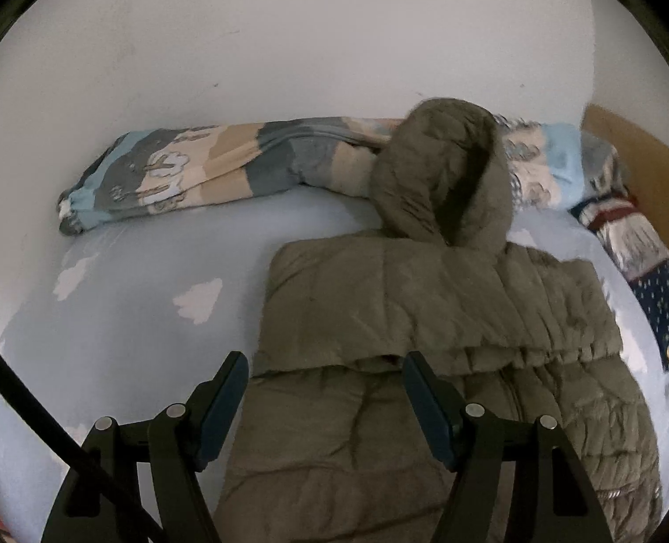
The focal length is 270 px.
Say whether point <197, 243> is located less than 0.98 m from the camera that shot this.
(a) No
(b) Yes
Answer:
(b) Yes
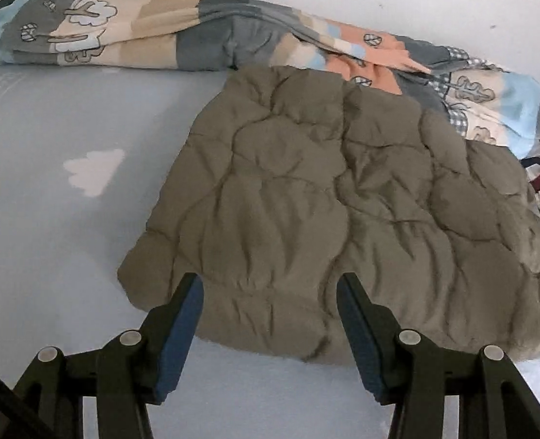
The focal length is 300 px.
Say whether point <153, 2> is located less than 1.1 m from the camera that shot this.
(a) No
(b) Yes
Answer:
(b) Yes
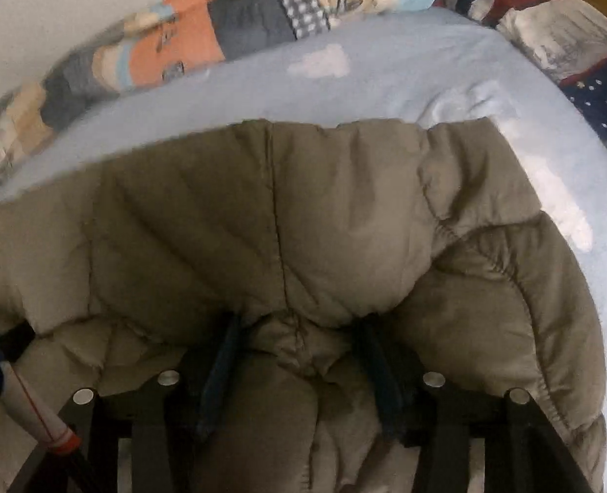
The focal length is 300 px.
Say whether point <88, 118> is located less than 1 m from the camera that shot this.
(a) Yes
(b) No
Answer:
(a) Yes
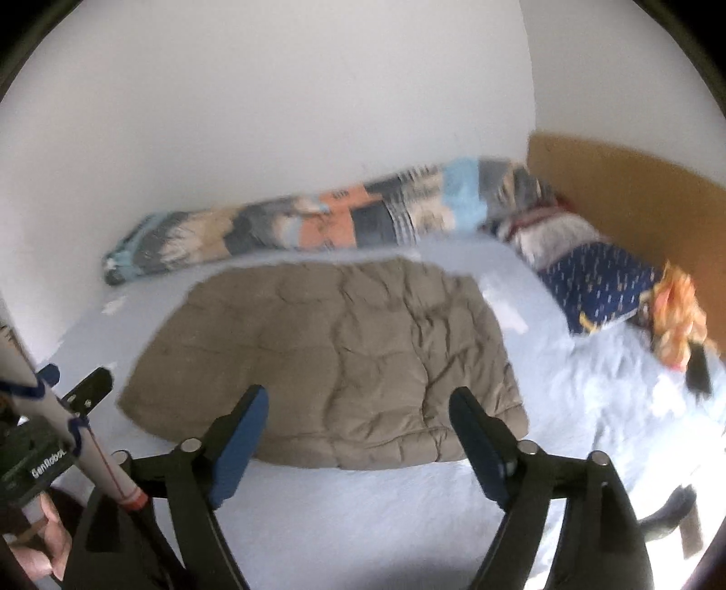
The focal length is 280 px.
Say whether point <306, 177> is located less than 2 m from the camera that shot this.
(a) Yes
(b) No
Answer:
(a) Yes
